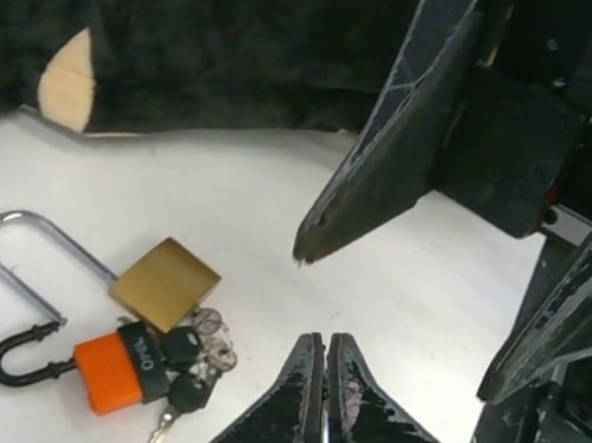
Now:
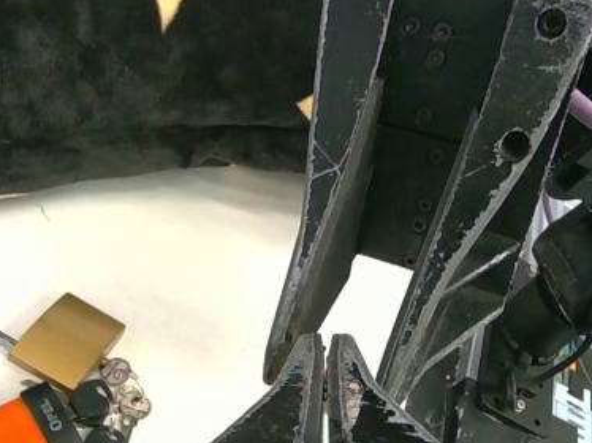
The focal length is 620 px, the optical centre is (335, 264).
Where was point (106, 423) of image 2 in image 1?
[193, 370]
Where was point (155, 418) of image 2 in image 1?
[241, 373]
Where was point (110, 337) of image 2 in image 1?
[205, 287]
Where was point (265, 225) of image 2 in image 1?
hidden
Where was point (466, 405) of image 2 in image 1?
[548, 409]
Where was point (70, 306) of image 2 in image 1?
[171, 250]
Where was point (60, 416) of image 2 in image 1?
[153, 357]
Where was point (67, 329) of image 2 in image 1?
[166, 273]
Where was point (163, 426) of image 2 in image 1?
[246, 382]
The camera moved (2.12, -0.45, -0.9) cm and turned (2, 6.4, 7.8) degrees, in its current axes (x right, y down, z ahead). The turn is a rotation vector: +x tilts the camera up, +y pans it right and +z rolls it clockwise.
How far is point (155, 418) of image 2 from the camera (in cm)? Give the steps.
Match in image 1: (241, 373)
Lens distortion: small
Without the rotation = (241, 373) rotated by (-2, -6.4, -7.8) degrees = (186, 415)
Parallax in x = 186 − 155 = 31 px
Pixels from centre = 186 − 335 = -149 px
Depth = (focal length × move right − pixels from centre × move ahead) / parallax = (620 × 2.12 − (-149) × (-0.9)) / 31 = (1314.4 − 134.1) / 31 = 1180.3 / 31 = 38.1 cm
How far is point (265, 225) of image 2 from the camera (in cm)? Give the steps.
Match in image 1: hidden, so can't triangulate
Estimated depth ≈ 53.4 cm
